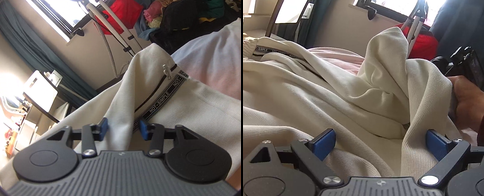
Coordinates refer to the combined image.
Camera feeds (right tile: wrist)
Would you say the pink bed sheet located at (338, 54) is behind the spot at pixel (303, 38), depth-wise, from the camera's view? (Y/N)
N.
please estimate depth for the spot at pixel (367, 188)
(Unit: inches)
The camera is 2.3 in from the spot at pixel (367, 188).
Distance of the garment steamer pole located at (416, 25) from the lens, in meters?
About 0.915 m.
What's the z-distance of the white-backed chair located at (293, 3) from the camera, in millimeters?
Roughly 961 mm.
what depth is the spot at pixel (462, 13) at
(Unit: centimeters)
115.4 cm from the camera.
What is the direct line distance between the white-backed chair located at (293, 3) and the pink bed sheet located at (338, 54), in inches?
It comes to 32.7 in.
